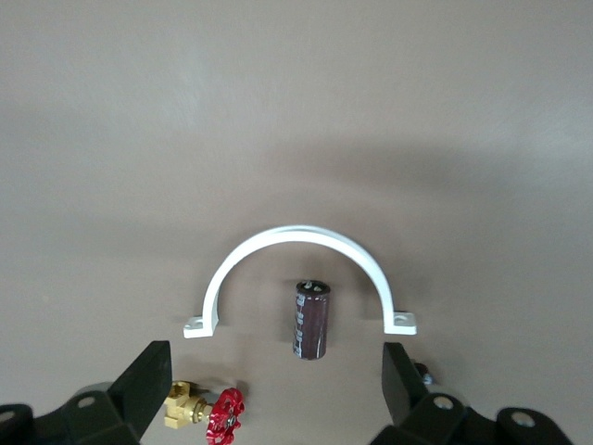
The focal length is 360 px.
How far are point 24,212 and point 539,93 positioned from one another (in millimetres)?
441

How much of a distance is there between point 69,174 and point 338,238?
23.7 cm

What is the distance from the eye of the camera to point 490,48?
0.27m

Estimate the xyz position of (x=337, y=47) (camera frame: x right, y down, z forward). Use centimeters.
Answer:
(2.9, -13.6, 27.2)

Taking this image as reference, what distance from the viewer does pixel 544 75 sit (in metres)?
0.27

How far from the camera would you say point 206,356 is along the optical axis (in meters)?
0.34

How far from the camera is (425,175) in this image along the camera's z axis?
29.1cm

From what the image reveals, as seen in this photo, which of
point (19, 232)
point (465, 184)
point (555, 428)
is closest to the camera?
point (555, 428)

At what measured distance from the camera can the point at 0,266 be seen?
0.33 m

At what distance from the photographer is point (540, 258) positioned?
0.30 m

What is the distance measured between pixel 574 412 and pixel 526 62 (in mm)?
318

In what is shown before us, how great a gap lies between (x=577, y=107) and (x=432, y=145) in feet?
0.36

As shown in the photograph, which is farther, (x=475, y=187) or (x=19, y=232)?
(x=19, y=232)

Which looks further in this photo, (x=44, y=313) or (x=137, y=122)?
(x=44, y=313)

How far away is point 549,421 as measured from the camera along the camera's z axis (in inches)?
3.77

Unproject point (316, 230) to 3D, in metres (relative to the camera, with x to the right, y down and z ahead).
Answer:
(0.014, 0.003, 0.304)

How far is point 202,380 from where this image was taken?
1.151 ft
